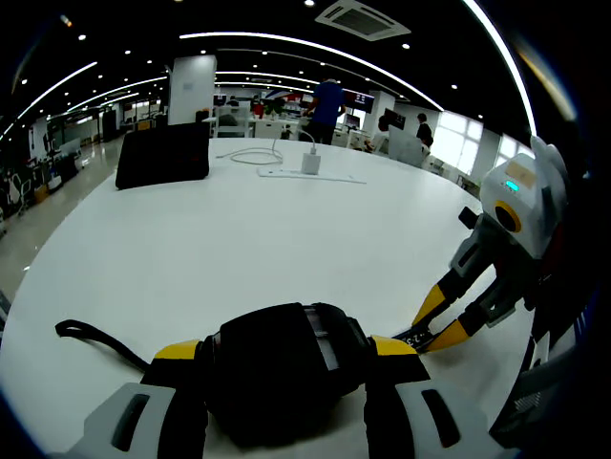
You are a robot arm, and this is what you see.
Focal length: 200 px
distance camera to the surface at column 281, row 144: 83.0 cm.
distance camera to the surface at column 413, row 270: 24.9 cm.
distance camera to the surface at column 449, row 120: 371.9 cm.
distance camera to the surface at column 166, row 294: 16.2 cm.
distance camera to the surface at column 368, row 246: 27.9 cm.
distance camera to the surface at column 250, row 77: 450.8 cm.
